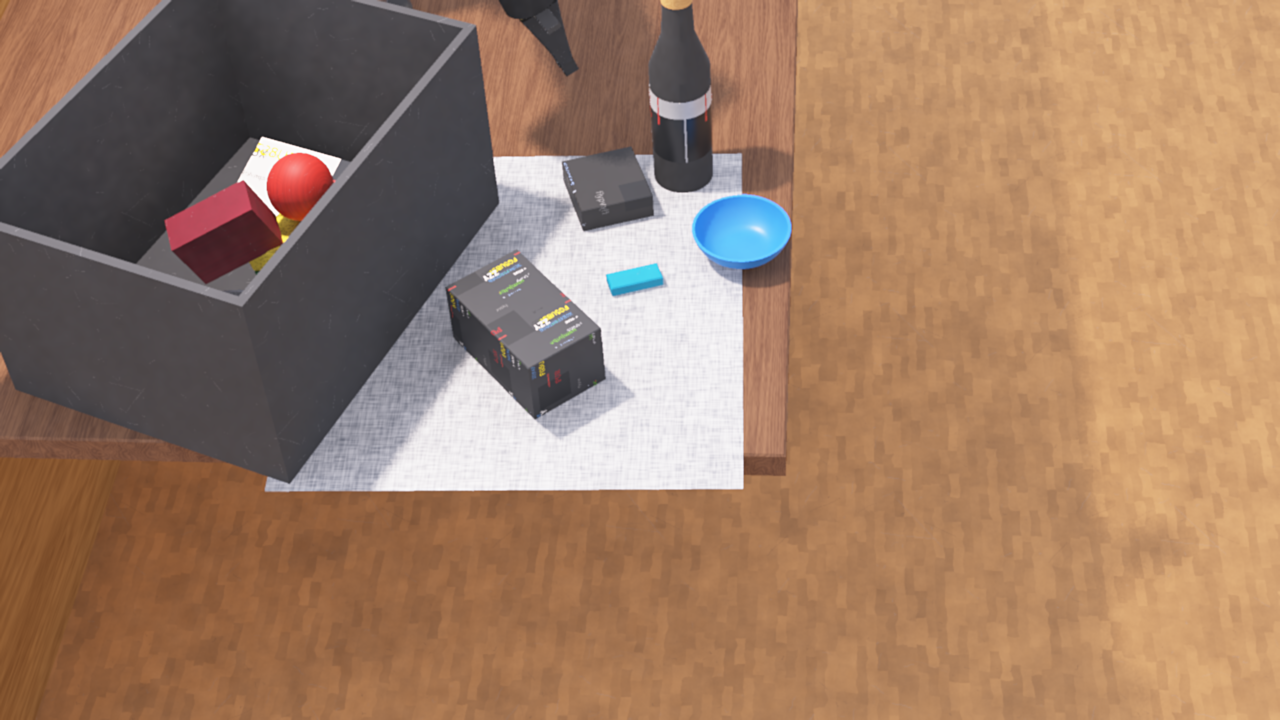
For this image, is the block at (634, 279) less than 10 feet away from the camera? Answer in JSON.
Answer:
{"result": true}
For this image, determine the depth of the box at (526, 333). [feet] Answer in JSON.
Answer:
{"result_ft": 5.8}
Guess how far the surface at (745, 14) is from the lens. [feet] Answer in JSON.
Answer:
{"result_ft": 7.2}
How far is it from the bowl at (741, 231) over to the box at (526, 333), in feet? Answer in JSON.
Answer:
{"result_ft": 0.9}
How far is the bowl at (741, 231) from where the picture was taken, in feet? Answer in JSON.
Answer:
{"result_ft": 6.3}
